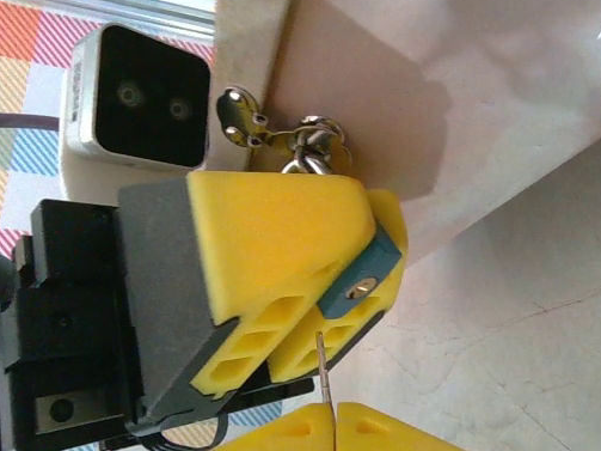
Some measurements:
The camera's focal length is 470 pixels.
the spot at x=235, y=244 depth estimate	3.9 in.
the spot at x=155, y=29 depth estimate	31.6 in.
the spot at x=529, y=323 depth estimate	7.0 in.
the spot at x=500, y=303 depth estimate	7.8 in.
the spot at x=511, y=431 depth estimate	7.0 in.
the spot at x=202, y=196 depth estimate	4.0 in.
